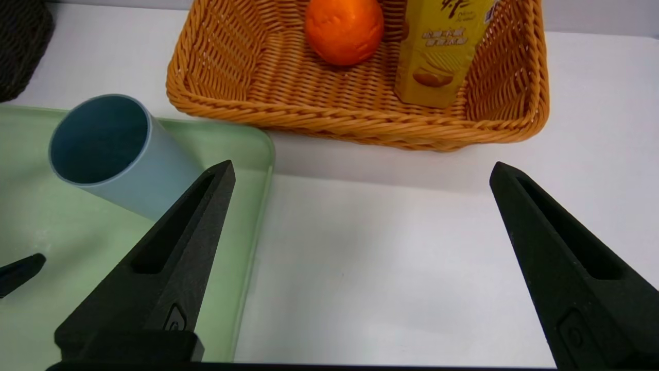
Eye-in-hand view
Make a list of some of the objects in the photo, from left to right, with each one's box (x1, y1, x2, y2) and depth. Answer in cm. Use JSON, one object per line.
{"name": "green tray", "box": [0, 105, 273, 371], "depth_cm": 31.3}
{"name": "blue cup", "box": [49, 94, 203, 221], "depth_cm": 26.8}
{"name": "black plastic part", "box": [55, 161, 235, 363], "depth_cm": 6.6}
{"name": "brown wicker basket", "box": [167, 0, 549, 151], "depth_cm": 35.9}
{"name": "orange fruit", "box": [305, 0, 384, 65], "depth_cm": 29.5}
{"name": "yellow box", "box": [395, 0, 498, 108], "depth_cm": 24.8}
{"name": "black plastic part", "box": [490, 162, 659, 369], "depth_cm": 6.7}

